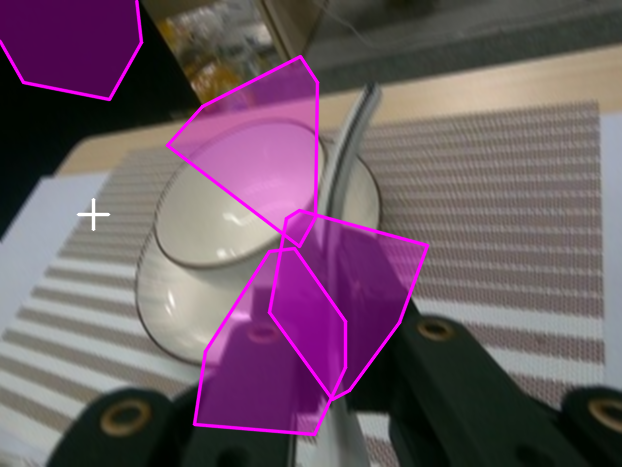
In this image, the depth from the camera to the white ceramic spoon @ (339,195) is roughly 10.9 cm.
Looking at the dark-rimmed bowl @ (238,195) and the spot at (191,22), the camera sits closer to the dark-rimmed bowl @ (238,195).
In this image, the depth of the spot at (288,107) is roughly 45.2 cm.
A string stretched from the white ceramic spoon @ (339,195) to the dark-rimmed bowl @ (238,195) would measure 19.5 cm.
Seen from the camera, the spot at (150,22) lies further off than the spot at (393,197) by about 106.5 cm.
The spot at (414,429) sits 7.2 cm from the camera.
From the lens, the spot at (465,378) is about 6.0 cm away.
